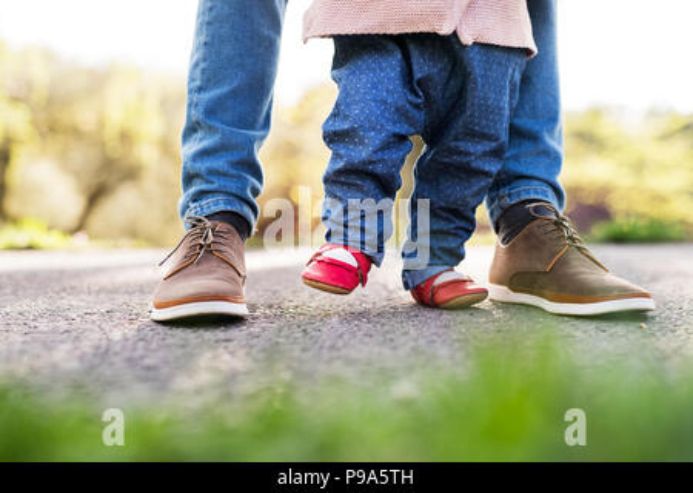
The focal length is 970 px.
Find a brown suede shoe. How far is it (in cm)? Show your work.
Location: (559, 271)
Endpoints: (496, 247), (653, 308)
Size in the image = sqrt((653 - 496)**2 + (308 - 247)**2) = 168 px
Real size ~ 24.7 cm
Depth = focal length * real size / size in the image = 970 * 24.7 / 168 = 142.6 cm
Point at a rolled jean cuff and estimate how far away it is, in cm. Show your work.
Location: (519, 196)
Endpoints: (487, 207), (552, 191)
Size in the image = sqrt((552 - 487)**2 + (207 - 191)**2) = 67 px
Real size ~ 10.4 cm
Depth = focal length * real size / size in the image = 970 * 10.4 / 67 = 150.6 cm
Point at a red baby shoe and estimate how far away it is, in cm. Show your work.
Location: (448, 291)
Endpoints: (410, 291), (487, 291)
Size in the image = 487 - 410 = 77 px
Real size ~ 11.2 cm
Depth = focal length * real size / size in the image = 970 * 11.2 / 77 = 141.1 cm
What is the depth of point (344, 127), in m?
1.379
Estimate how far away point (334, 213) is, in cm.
139.1
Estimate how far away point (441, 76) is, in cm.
140.0
